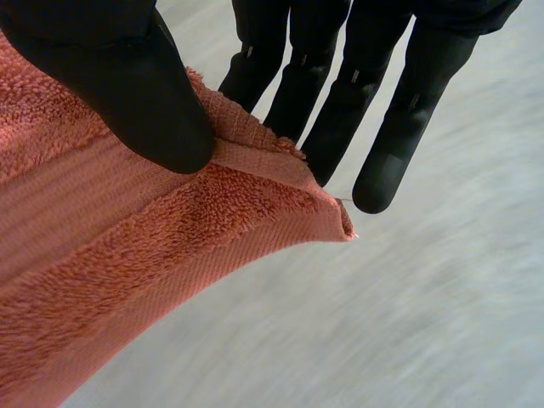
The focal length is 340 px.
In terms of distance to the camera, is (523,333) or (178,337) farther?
(523,333)

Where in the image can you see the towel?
(128, 264)

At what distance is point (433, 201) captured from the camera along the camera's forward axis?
1.968 ft

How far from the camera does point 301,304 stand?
0.55 metres

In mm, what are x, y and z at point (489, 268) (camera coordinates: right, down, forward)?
(402, 122, 607)

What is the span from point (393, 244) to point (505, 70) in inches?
16.11

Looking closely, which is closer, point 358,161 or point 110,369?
point 110,369

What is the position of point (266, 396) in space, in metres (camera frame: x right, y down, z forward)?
(-0.004, 0.311, 0.529)

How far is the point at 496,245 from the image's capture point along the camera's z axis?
61.2 cm

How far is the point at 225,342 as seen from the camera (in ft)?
1.72

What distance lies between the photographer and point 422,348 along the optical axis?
0.58 meters

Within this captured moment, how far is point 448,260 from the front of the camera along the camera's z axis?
0.60 m

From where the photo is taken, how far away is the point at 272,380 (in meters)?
0.53

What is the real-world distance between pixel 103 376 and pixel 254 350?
8.97 inches

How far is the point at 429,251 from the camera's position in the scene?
592 mm

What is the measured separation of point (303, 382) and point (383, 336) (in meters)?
0.16

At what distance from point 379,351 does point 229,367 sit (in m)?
0.25
